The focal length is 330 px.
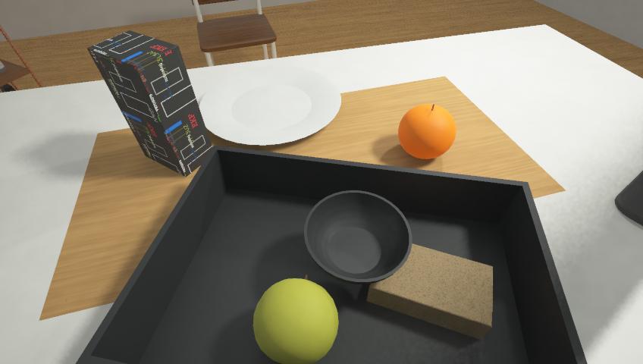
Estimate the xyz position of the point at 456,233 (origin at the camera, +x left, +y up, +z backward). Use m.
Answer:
(-0.168, -0.065, -0.412)

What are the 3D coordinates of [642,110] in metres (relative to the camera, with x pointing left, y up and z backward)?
(-0.576, 0.129, -0.591)

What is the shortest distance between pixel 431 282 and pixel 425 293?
14 millimetres

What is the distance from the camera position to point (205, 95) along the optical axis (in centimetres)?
61.5

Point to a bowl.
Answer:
[358,236]

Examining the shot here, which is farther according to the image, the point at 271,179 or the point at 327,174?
the point at 271,179

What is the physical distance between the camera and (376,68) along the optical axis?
0.71 meters

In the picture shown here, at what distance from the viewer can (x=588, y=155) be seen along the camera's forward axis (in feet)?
1.68

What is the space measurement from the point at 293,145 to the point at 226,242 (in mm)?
201

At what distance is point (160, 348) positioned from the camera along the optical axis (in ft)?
1.07

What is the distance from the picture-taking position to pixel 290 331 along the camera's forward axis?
26.6cm

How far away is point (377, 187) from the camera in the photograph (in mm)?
415

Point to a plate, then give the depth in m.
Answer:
(270, 105), 0.613 m

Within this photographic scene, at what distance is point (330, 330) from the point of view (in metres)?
0.28

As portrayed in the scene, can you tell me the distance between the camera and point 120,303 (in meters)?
0.28

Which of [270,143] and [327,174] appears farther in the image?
[270,143]

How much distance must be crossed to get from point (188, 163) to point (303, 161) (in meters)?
0.19

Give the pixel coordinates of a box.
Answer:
[440, 291]

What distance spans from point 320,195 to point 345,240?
9.9 cm

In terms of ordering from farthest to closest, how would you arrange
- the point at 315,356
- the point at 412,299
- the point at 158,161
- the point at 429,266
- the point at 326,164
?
the point at 158,161, the point at 326,164, the point at 429,266, the point at 412,299, the point at 315,356
